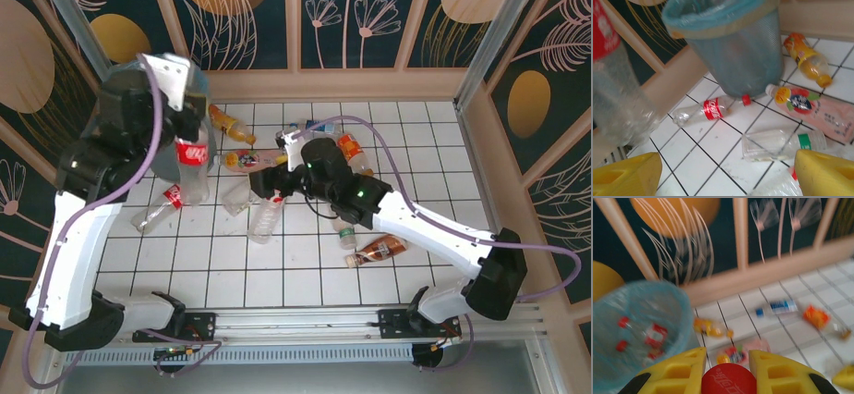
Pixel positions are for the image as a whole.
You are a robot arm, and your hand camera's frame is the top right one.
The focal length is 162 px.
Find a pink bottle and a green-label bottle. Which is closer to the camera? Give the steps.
Pink bottle: pixel (813, 108), depth ≈ 33.0 cm
Green-label bottle: pixel (780, 145), depth ≈ 36.7 cm
Compare the depths: 33.0 < 36.7
Closer: pink bottle
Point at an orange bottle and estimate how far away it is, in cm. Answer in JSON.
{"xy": [807, 59], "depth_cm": 41.7}
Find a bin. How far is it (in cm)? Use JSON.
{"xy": [739, 57], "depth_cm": 35.5}
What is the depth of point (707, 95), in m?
0.578
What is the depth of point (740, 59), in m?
0.359
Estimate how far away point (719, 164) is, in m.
0.402
